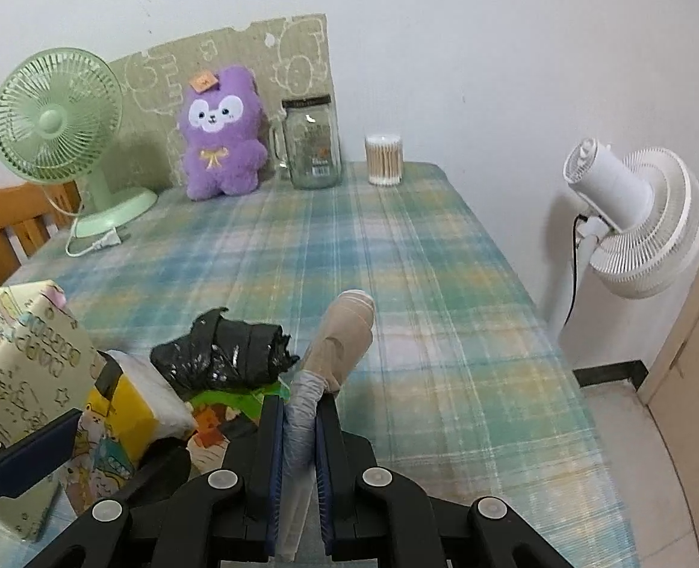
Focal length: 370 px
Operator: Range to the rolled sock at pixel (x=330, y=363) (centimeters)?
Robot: Approximately 11.3cm.
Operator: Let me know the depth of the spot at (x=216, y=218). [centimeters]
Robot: Roughly 48.4cm.
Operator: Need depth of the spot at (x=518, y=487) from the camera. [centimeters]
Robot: It's roughly 16.9cm from the lens.
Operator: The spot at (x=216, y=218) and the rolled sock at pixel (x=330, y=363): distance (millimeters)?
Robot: 427mm or so.
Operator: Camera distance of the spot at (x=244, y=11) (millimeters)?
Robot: I'd estimate 473mm.
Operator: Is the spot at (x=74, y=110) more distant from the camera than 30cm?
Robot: yes
